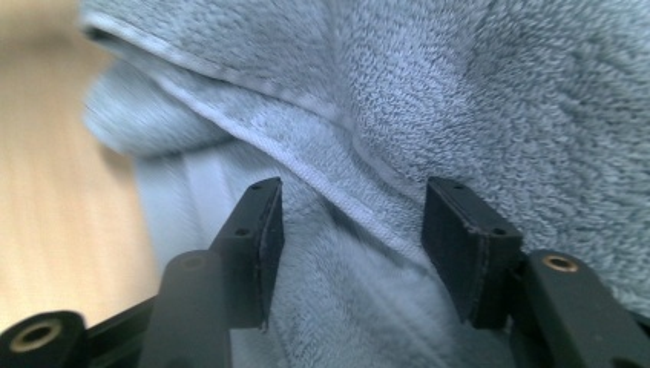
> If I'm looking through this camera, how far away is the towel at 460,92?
8.8 cm
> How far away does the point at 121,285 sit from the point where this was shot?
12.7 cm
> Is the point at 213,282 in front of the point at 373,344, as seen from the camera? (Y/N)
Y
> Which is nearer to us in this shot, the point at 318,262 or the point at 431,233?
the point at 431,233
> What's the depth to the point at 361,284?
9.9 cm
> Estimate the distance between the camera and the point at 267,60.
11.9 cm
